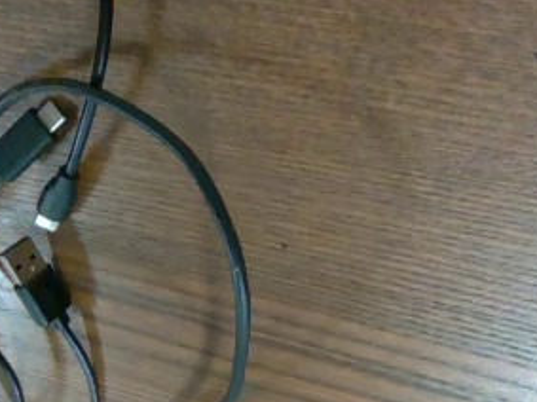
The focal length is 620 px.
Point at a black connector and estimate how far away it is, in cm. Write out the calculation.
Pixel: (42, 289)
Endpoints: (12, 245), (63, 320)
Size in the image = √((63 - 12)² + (320 - 245)²) = 91 px
True size ≈ 3.3 cm
Distance from the camera = focal length × true size / size in the image = 620 × 3.3 / 91 = 22.5 cm
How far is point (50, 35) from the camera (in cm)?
18.2
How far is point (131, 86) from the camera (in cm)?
18.1
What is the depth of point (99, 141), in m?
0.193
